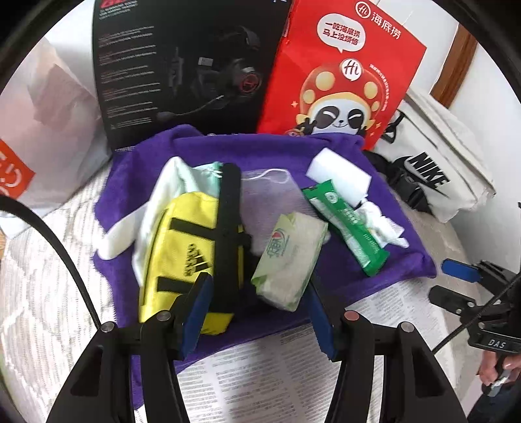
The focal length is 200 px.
Vertical direction of the green wipes packet from the black headset box at [182, 65] in the frame: down
The black headset box at [182, 65] is the target; the vertical direction the crumpled white tissue needs to travel in the image is up.
Toward the black headset box at [182, 65], the white sponge block at [339, 176] must move in the image in this vertical direction: up.
